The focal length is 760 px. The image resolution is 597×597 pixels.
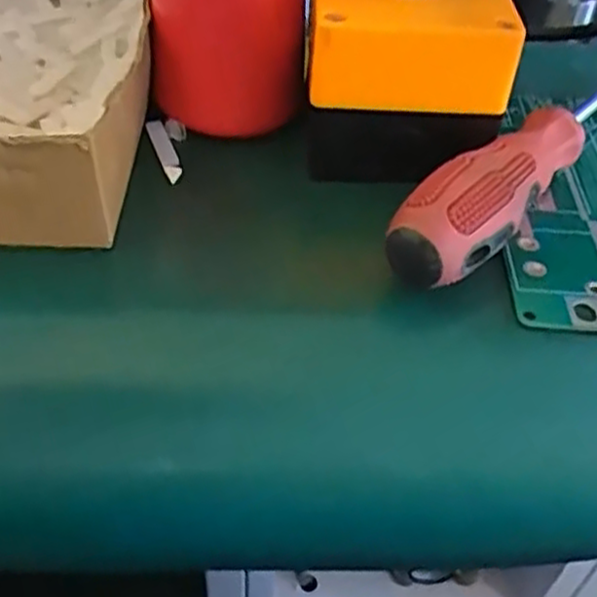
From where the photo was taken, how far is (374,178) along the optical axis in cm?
29.1

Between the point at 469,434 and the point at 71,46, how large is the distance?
250 mm

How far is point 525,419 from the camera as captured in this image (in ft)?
0.81

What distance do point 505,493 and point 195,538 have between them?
0.10m

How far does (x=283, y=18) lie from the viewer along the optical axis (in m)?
0.30

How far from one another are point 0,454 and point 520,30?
224mm

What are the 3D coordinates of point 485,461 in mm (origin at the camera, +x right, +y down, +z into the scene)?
(60, 52, 246)

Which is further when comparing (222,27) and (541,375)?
(222,27)

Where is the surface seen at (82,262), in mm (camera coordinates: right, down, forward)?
(-76, -13, 263)

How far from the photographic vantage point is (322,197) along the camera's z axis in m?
0.30

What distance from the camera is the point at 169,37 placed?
28.6 centimetres

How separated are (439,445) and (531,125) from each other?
5.02 inches

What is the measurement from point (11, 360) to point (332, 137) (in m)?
0.14

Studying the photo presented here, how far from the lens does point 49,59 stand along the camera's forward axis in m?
0.35

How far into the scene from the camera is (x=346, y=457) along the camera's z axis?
24.7cm

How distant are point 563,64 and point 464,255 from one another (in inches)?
8.32

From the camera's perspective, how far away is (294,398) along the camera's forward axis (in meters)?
0.25

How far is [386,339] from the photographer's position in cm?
25.4

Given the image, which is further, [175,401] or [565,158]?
[565,158]

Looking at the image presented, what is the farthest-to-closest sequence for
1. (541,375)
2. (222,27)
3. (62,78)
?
(62,78), (222,27), (541,375)

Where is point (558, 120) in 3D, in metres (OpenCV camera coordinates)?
(0.098, -0.067, 0.289)

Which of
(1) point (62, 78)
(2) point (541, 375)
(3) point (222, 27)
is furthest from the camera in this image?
(1) point (62, 78)

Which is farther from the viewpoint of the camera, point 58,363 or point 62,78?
point 62,78
